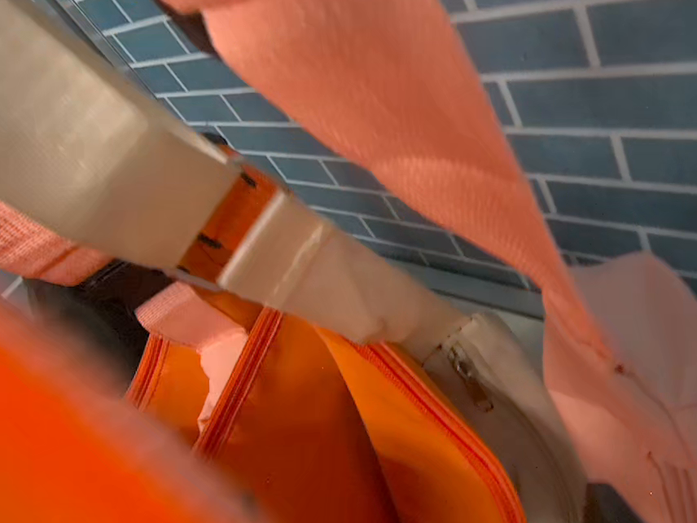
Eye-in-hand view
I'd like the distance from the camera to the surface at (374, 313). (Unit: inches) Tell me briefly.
Seen from the camera, the surface at (374, 313) lies at a depth of 8.5 in.

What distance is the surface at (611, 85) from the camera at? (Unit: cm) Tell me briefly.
The distance from the camera to the surface at (611, 85) is 27.8 cm.

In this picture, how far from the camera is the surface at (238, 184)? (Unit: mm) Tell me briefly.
Along the camera's viewing axis, the surface at (238, 184) is 154 mm out.

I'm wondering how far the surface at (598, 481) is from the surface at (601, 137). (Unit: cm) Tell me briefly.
The estimated distance from the surface at (598, 481) to the surface at (601, 137) is 21.3 cm.

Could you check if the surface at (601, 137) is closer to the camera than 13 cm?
No

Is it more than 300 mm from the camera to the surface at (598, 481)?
No

